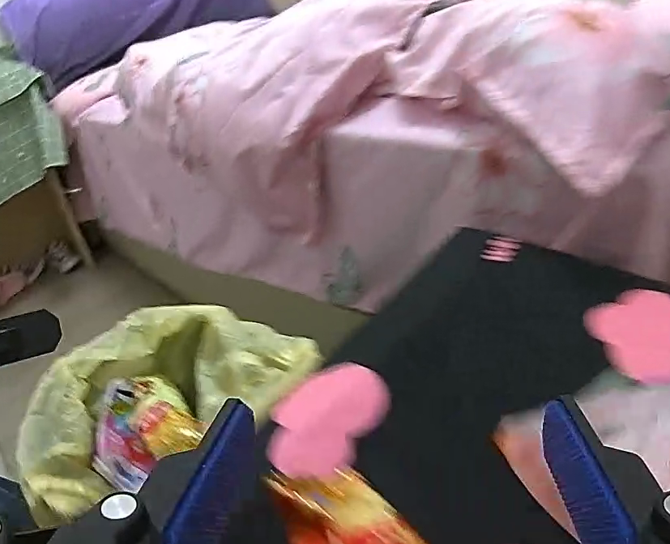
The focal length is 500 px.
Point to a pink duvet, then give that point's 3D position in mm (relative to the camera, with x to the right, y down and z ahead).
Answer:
(398, 116), at (66, -168, 523)

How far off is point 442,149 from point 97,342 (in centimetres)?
37.2

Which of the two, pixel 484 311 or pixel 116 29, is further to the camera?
pixel 116 29

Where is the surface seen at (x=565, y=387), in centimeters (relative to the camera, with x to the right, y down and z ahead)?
(13.5, 6.9, 26.8)

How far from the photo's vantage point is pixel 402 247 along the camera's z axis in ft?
1.863

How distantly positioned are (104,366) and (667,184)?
51.3cm

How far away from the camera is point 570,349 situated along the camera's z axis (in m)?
0.290

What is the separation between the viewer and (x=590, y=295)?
12.84 inches

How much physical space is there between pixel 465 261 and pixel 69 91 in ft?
5.092

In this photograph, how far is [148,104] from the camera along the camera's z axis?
75.5cm

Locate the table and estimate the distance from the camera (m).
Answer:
(519, 319), 0.319 m

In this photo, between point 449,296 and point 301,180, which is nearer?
point 449,296

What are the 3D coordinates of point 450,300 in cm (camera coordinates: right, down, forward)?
(8.1, 2.0, 34.8)

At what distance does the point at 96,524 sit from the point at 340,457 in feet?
0.664

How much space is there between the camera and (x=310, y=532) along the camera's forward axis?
0.187 m

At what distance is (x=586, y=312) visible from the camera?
0.313 m

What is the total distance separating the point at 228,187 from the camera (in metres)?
0.624

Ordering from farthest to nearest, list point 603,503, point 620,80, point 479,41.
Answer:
point 479,41, point 620,80, point 603,503

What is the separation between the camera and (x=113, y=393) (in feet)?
1.273
